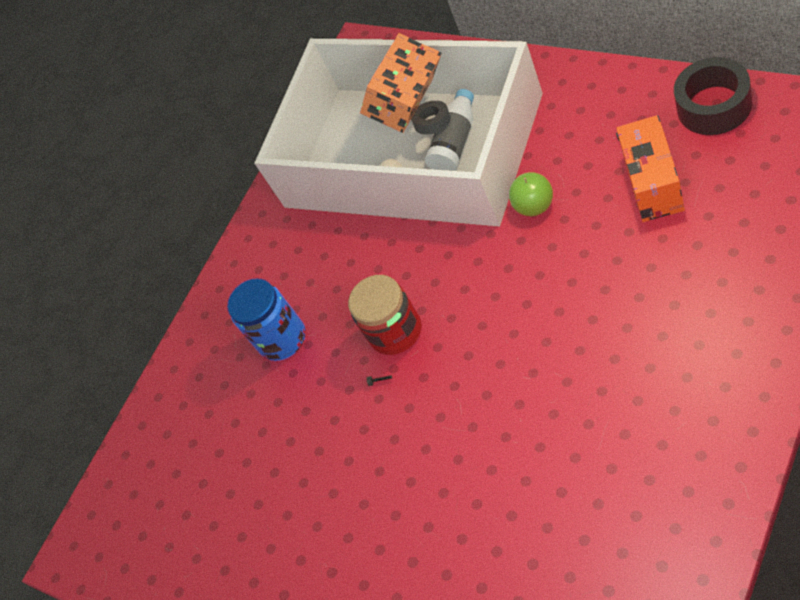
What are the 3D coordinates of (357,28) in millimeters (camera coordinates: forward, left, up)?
(2037, 77, 491)

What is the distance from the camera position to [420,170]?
5.425 ft

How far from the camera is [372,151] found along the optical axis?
6.118 feet

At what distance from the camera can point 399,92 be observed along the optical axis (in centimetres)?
171.0

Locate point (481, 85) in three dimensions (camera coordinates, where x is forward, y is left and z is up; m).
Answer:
(1.830, -0.132, 0.349)

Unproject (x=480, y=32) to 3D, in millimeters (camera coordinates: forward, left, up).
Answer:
(2435, -174, 578)

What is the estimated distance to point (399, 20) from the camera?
3011mm

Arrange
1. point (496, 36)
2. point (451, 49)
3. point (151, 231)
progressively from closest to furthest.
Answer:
point (451, 49) < point (496, 36) < point (151, 231)

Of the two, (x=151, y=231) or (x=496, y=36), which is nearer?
(x=496, y=36)

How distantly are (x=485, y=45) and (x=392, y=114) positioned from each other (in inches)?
7.15

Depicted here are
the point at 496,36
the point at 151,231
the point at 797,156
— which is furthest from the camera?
the point at 151,231

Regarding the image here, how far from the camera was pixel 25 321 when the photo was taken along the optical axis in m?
2.869

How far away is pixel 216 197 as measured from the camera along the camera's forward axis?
2.883 metres

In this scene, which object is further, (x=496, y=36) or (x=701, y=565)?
(x=496, y=36)

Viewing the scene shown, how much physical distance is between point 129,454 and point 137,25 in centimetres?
199.8

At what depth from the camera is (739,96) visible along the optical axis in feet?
5.350

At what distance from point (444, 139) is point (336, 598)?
2.356 ft

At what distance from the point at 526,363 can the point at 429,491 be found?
0.224 meters

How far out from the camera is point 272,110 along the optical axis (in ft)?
9.794

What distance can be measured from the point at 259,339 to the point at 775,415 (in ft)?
2.365

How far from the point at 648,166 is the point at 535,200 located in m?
0.170

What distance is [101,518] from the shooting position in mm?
1659

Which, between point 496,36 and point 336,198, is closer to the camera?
point 336,198
